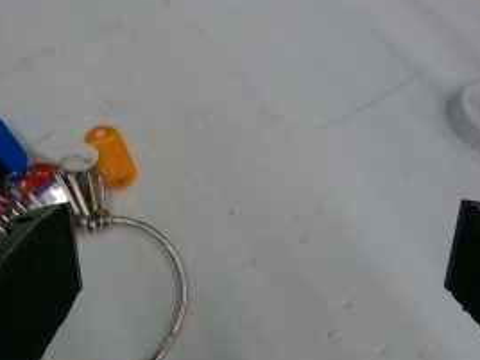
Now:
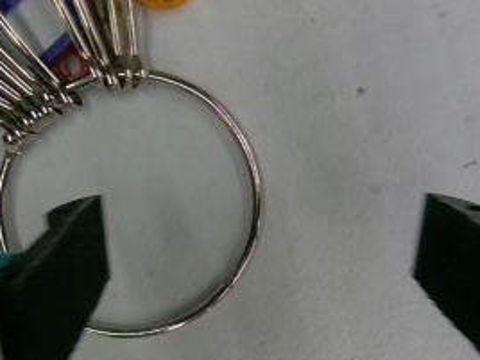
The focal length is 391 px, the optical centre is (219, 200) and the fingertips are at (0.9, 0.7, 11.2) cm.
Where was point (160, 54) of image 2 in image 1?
[118, 210]
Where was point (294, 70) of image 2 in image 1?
[193, 207]
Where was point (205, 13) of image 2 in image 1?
[141, 187]
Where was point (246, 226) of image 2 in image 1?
[178, 296]
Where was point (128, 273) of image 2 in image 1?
[104, 342]
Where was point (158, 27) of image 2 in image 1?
[116, 197]
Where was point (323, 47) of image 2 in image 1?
[206, 195]
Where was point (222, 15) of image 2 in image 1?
[151, 186]
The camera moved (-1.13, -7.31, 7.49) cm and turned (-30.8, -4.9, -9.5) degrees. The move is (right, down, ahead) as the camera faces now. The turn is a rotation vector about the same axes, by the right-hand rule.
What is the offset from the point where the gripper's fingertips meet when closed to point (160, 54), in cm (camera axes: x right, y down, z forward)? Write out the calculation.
In image 1: (118, 210)
Lens distortion: small
Without the rotation = (118, 210) rotated by (30.8, 4.9, 9.5) degrees = (160, -34)
Parallax in y = -34 - 54 = -88 px
Pixels from centre = -34 - 200 = -234 px
Depth = (focal length · move down - pixels from centre · move ahead) / parallax = (391 · (-7.31) - (-234) · 7.49) / (-88) = (-2858.21 - (-1752.66)) / (-88) = -1105.55 / (-88) = 12.6 cm
Right of the camera = (x - centre x) · depth / focal length = (160 - 219) · 12.6 / 391 = -1.9 cm
Down from the camera = (y - centre y) · depth / focal length = (54 - 200) · 12.6 / 391 = -4.7 cm
From the fingertips = (right, down, depth) - fingertips = (-1.9, -4.7, 12.6) - (0.9, 0.7, 11.2) = (-2.8, -5.4, 1.4) cm
Would closing now pinch that exact spot? no
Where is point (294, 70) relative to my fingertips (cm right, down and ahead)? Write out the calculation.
In image 1: (193, 207)
Lens distortion: small
Without the rotation = (193, 207) rotated by (30.8, 4.9, 9.5) degrees = (244, -25)
Parallax in y = -25 - 70 = -95 px
Pixels from centre = -25 - 200 = -225 px
Depth = (focal length · move down - pixels from centre · move ahead) / parallax = (391 · (-7.31) - (-225) · 7.49) / (-95) = (-2858.21 - (-1685.25)) / (-95) = -1172.96 / (-95) = 12.3 cm
Right of the camera = (x - centre x) · depth / focal length = (294 - 219) · 12.3 / 391 = 2.4 cm
Down from the camera = (y - centre y) · depth / focal length = (70 - 200) · 12.3 / 391 = -4.1 cm
From the fingertips = (right, down, depth) - fingertips = (2.4, -4.1, 12.3) - (0.9, 0.7, 11.2) = (1.5, -4.8, 1.1) cm
Would closing now pinch that exact spot? no
